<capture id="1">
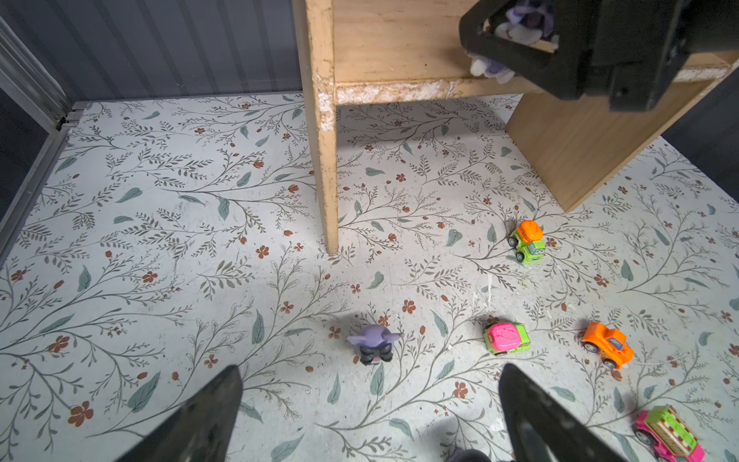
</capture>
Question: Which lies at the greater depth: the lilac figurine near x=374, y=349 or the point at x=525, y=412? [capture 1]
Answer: The lilac figurine near x=374, y=349

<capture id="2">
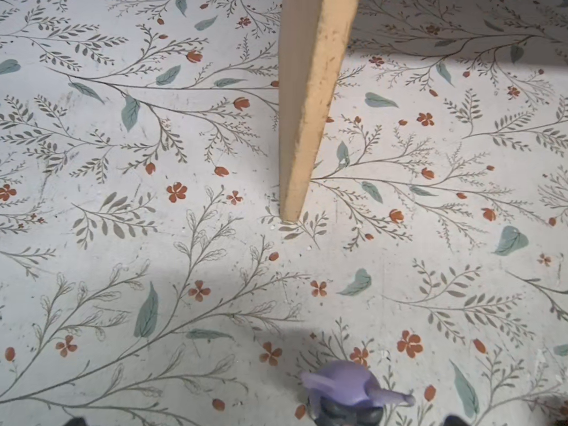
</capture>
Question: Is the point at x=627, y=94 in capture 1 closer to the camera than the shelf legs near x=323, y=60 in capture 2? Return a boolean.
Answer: True

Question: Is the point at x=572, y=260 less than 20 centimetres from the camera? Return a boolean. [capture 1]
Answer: False

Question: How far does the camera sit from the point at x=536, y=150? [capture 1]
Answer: About 45.4 centimetres

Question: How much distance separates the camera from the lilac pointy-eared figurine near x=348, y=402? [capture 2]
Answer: About 17.2 centimetres

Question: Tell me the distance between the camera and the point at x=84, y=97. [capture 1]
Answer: About 47.5 centimetres

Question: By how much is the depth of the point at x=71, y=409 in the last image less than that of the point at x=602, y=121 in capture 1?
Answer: 15.0 centimetres

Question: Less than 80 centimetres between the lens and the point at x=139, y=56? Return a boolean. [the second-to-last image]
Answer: True

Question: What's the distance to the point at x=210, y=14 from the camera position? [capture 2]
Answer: About 39.4 centimetres

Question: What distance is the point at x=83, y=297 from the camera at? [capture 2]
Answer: About 23.1 centimetres

